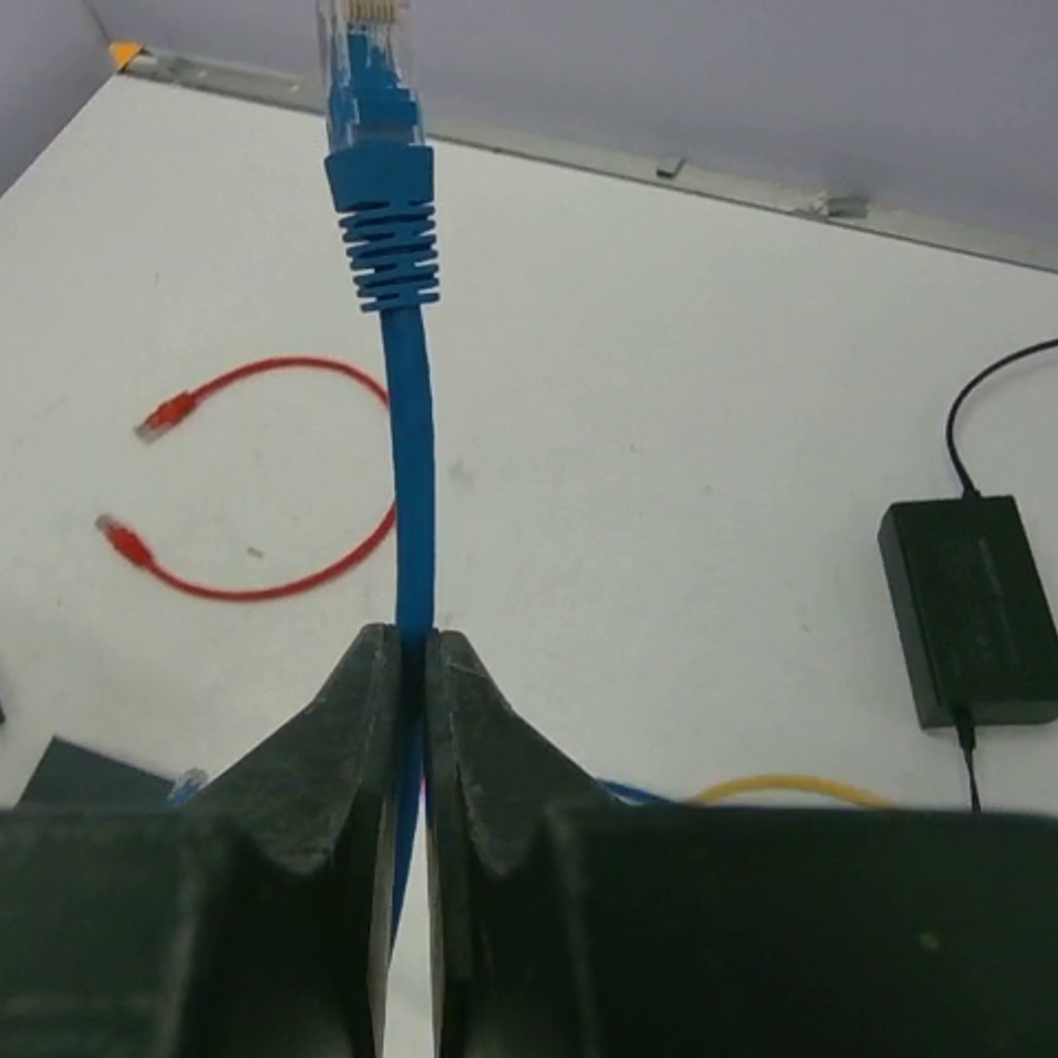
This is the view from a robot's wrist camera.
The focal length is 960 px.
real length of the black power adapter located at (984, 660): 4 in
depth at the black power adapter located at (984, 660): 17 in
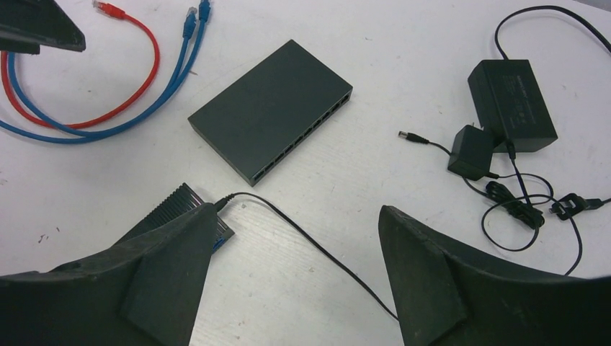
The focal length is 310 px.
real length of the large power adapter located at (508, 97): 4 in
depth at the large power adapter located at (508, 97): 14 in
